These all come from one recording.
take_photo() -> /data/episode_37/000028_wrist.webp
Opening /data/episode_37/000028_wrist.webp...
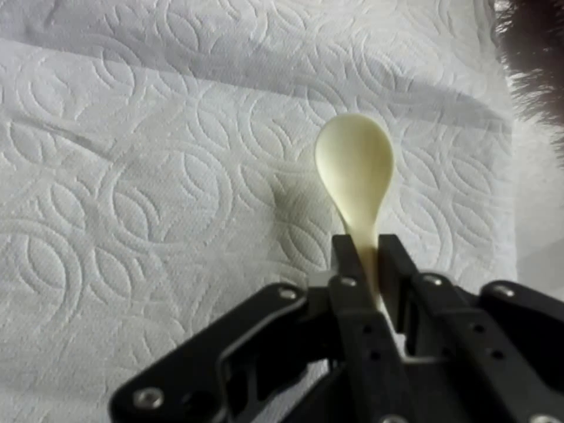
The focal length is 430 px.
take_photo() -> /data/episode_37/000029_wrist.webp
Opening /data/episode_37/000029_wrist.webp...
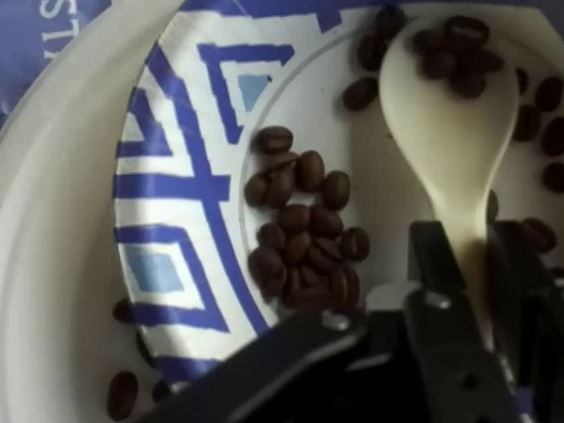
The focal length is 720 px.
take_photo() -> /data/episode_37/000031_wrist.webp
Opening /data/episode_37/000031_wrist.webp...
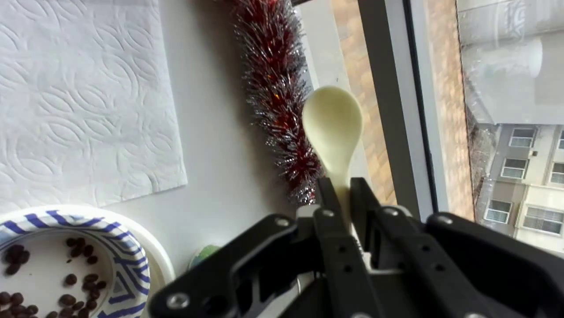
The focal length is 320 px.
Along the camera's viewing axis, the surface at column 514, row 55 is 115 in out.
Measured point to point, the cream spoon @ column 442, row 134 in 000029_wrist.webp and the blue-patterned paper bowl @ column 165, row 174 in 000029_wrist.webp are 3 in apart.
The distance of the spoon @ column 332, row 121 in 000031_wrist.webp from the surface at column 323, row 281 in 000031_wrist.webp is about 4 in.
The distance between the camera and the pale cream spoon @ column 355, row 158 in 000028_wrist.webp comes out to 7 in.
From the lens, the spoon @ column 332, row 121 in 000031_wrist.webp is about 7 in away.
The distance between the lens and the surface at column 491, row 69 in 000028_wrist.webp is 10 in.
